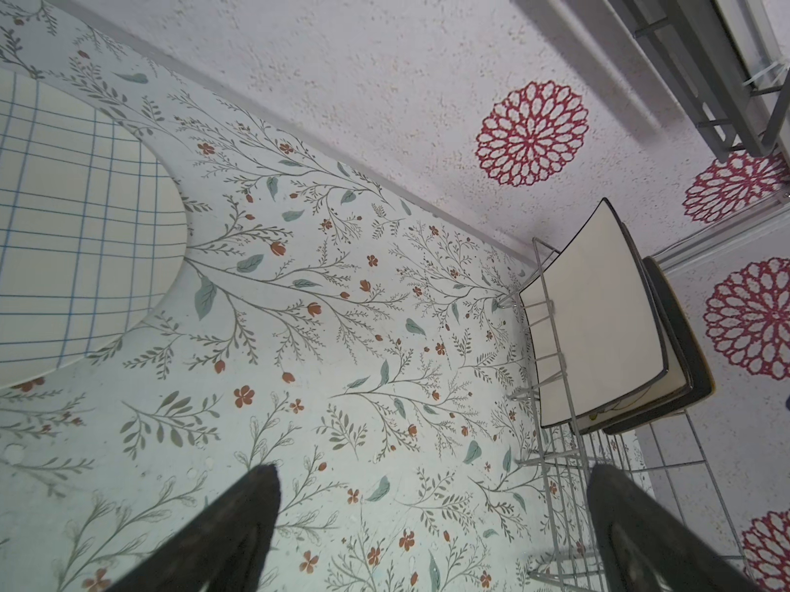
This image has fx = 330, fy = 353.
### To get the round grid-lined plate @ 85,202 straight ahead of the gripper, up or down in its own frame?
up

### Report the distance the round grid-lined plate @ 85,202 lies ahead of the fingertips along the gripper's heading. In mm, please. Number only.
220

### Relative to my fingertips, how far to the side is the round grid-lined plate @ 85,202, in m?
0.29 left

